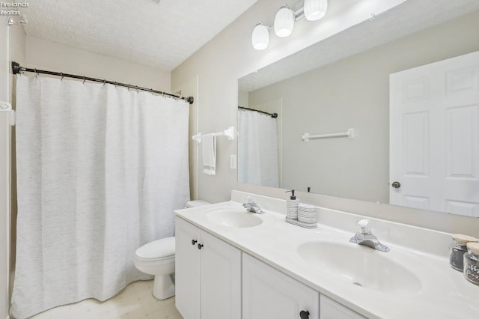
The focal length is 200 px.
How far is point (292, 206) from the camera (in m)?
1.181
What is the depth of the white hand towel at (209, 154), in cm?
192.3
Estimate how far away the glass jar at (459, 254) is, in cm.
67.8
